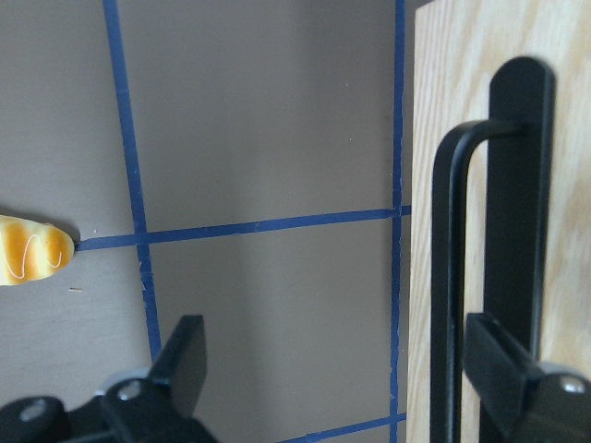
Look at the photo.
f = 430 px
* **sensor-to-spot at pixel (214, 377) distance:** 41.6 centimetres.
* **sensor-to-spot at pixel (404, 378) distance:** 47.6 centimetres.
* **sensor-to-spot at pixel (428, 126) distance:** 22.9 centimetres.
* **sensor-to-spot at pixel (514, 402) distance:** 11.0 centimetres.
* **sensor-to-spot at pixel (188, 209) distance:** 37.4 centimetres.
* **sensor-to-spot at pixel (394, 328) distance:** 45.9 centimetres.
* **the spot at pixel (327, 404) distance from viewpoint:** 45.7 centimetres.
